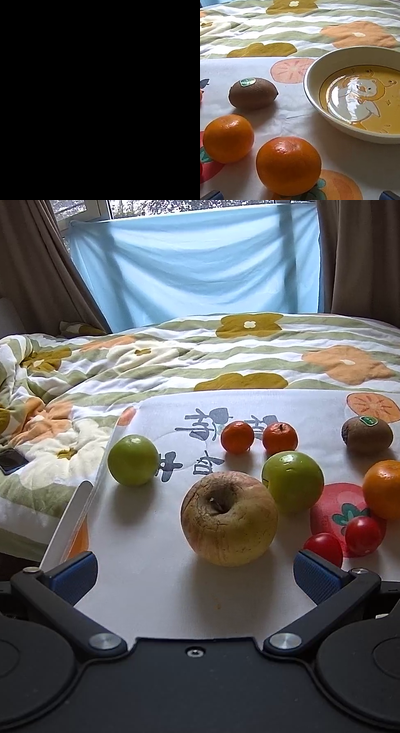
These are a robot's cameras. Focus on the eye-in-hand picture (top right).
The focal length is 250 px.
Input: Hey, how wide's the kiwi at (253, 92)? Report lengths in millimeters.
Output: 44 millimeters.
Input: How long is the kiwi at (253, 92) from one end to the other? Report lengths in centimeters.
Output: 6.7 centimeters.
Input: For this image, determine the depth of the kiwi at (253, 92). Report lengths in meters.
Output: 0.313 meters.
